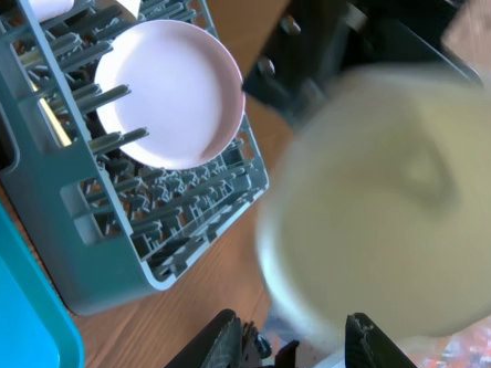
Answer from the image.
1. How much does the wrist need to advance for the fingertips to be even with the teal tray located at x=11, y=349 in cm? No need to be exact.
Around 15 cm
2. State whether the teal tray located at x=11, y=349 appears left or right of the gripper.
Left
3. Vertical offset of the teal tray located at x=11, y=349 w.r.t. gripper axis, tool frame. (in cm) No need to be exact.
18 cm down
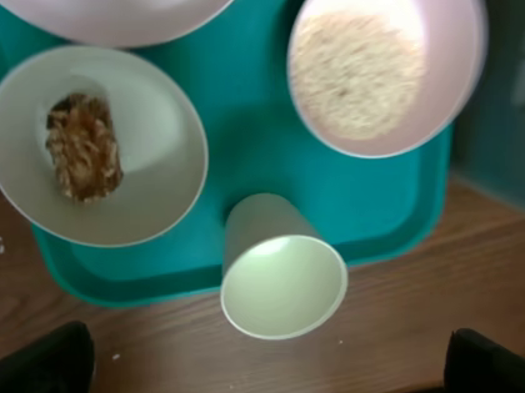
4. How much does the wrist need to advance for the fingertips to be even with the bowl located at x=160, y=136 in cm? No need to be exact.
Around 19 cm
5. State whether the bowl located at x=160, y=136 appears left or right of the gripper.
Left
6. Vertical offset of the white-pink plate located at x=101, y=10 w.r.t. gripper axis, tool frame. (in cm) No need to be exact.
7 cm up
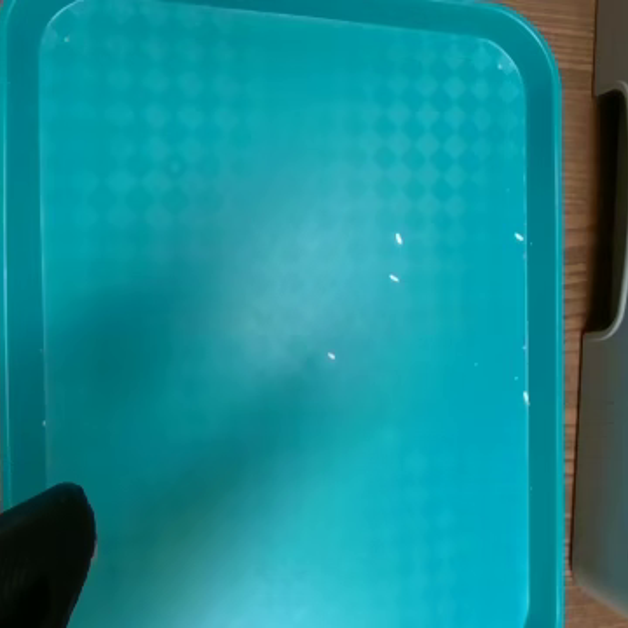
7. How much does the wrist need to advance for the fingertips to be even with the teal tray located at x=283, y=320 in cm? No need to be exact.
Around 21 cm
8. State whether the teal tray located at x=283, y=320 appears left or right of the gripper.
Left
